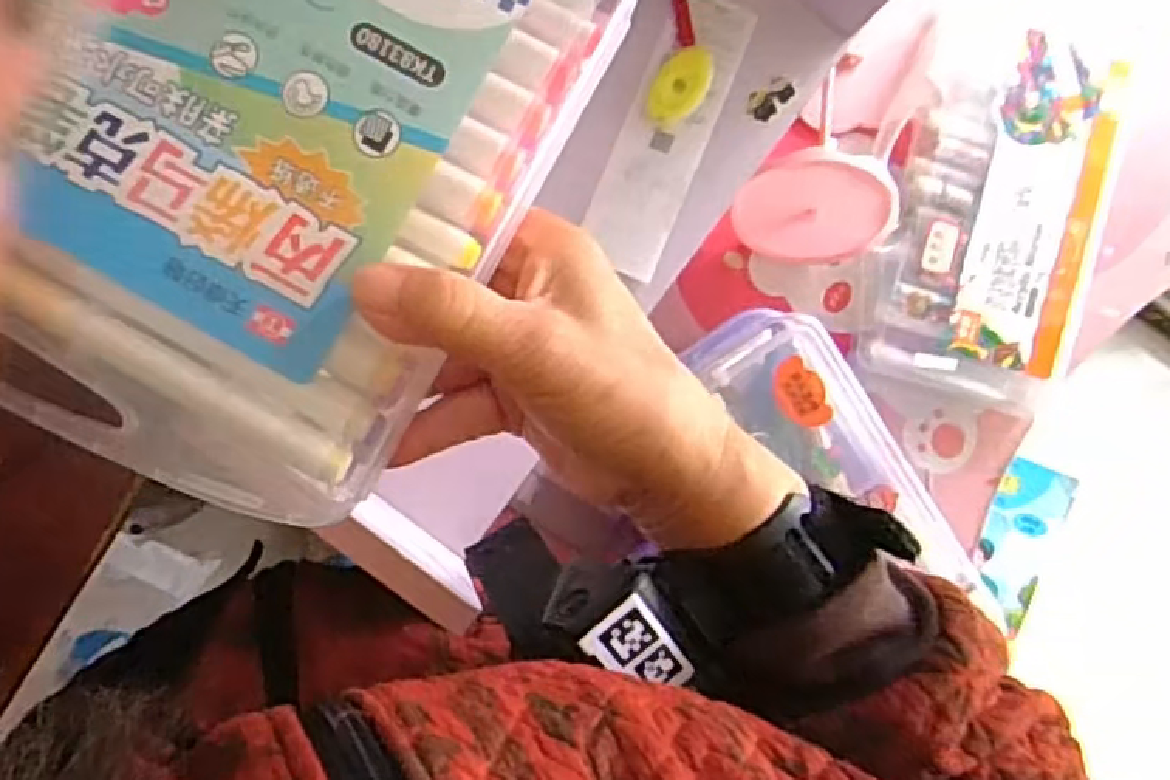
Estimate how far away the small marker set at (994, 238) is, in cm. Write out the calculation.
Endpoints: (1028, 24), (968, 400)
Physical size: about 27.1 cm
Apparent size = sqrt((1028 - 968)^2 + (400 - 24)^2) = 381 px
Focal length: about 910 px
Depth = focal length * physical size / apparent size = 910 * 27.1 / 381 = 64.7 cm
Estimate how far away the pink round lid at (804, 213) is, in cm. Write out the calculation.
Endpoints: (729, 208), (900, 208)
Physical size: about 11.1 cm
Apparent size = 900 - 729 = 171 px
Depth = focal length * physical size / apparent size = 910 * 11.1 / 171 = 59.1 cm
